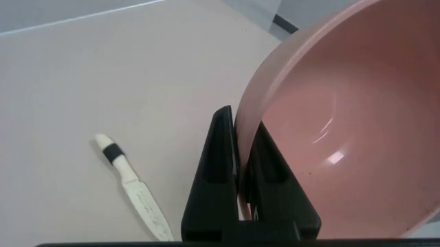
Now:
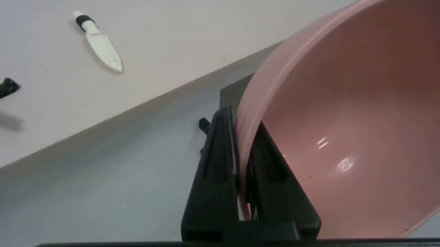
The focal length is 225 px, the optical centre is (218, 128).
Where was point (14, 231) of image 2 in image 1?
out of view
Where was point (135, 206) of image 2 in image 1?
out of view
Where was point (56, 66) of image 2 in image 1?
out of view
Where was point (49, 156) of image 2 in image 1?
out of view
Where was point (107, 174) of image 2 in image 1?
out of view
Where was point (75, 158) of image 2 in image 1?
out of view
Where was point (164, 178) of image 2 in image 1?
out of view
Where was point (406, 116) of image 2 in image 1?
out of view
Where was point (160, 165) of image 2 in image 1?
out of view
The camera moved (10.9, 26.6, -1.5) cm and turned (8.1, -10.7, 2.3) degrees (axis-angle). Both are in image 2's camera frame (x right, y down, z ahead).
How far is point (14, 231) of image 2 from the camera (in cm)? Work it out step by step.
In image 1: out of view, so can't triangulate
Estimated depth: about 24.7 cm
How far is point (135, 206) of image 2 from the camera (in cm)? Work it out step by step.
In image 1: out of view, so can't triangulate
Estimated depth: about 38.9 cm
